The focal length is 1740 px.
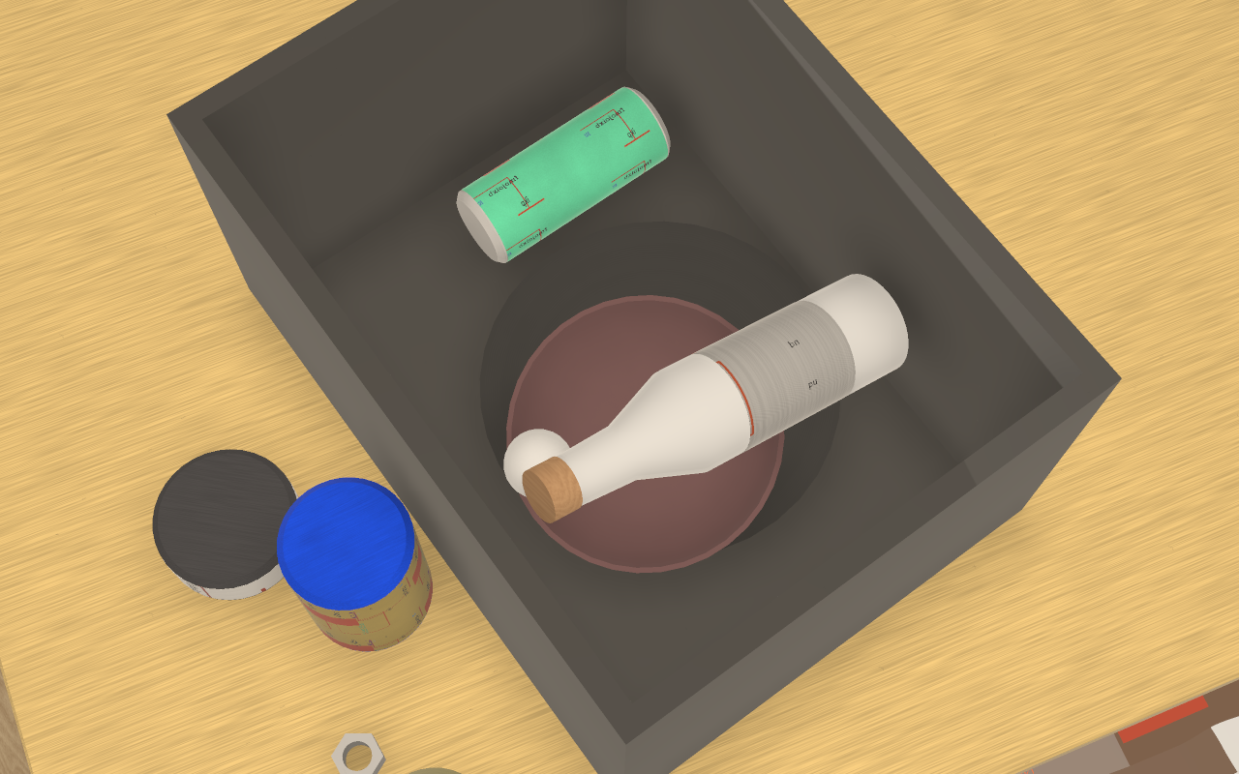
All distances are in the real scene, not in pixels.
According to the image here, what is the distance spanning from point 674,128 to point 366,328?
0.242m

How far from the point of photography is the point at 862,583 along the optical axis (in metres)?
0.854

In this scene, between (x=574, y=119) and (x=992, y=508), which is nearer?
(x=992, y=508)

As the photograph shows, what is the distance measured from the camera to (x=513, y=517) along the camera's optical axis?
41.15 inches

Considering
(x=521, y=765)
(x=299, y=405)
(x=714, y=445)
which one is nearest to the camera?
(x=714, y=445)

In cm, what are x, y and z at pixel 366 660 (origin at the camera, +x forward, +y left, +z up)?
(101.7, 14.8, -16.0)

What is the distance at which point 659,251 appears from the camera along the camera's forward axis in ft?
3.577

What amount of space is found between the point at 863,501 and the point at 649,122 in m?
0.270

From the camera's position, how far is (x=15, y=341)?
1.088 metres

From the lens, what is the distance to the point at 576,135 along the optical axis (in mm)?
1079

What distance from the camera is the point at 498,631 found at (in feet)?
3.286

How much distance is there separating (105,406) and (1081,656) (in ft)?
1.997

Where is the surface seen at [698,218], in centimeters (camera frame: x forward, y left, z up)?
(111.7, -5.1, 10.9)

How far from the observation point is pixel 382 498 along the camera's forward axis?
36.89 inches

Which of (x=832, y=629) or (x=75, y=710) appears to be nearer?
(x=832, y=629)

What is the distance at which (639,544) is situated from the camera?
101.3 centimetres

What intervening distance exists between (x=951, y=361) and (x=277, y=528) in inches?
15.70
